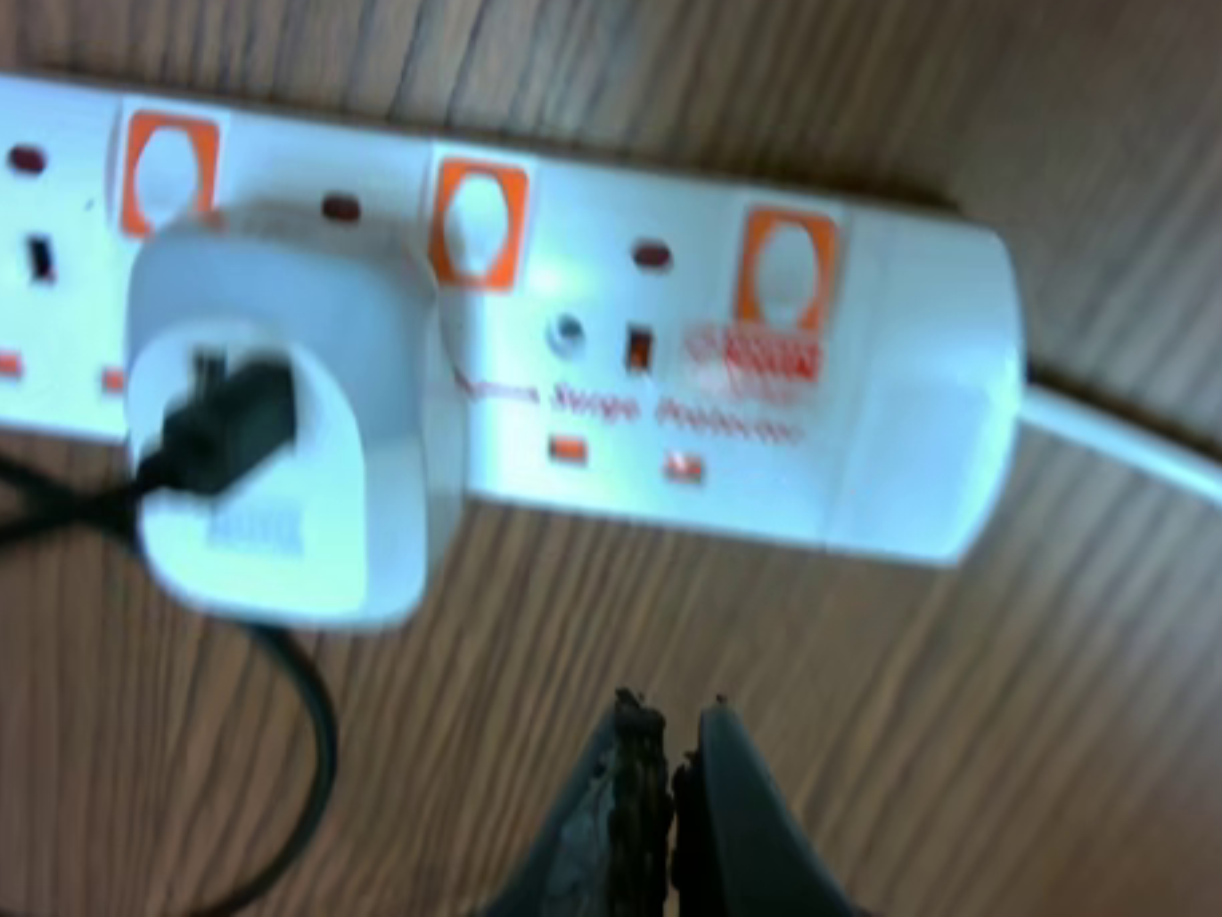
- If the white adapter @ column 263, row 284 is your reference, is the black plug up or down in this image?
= down
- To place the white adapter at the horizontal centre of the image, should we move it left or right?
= right
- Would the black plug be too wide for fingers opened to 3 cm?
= Nope.
